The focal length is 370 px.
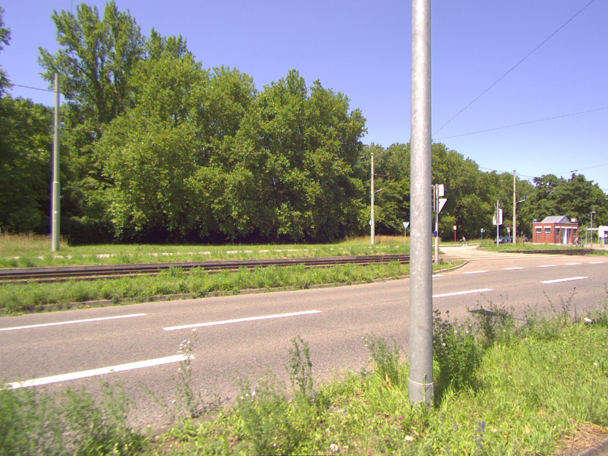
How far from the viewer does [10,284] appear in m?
8.90

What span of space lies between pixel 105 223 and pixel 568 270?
4272 centimetres

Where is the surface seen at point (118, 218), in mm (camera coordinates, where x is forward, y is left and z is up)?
(36838, 18374, 933)

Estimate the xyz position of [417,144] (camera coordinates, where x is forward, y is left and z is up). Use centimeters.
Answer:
(285, -85, 61)

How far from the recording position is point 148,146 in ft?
112

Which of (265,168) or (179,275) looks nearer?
(179,275)

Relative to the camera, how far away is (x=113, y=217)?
119 ft

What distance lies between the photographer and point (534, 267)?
16329 mm

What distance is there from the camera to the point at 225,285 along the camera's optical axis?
407 inches

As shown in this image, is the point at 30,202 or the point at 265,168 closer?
the point at 30,202

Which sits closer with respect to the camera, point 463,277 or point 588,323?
point 588,323

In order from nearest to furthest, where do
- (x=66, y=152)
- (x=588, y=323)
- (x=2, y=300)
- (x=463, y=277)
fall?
(x=588, y=323), (x=2, y=300), (x=463, y=277), (x=66, y=152)

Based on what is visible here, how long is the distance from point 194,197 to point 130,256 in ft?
76.1

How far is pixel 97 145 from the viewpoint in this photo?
4163cm

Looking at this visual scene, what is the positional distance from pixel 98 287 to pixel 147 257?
28.8 feet

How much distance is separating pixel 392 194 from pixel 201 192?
45968mm

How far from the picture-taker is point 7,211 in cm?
3669

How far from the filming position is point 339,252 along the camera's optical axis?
23677 mm

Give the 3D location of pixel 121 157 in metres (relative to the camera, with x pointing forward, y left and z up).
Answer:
(36.93, 18.18, 6.74)

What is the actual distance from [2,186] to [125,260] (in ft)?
75.1

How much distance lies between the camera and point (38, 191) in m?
32.8

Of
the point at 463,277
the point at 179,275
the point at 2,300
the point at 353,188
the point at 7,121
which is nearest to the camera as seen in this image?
the point at 2,300

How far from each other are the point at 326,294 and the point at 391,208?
63.5 metres
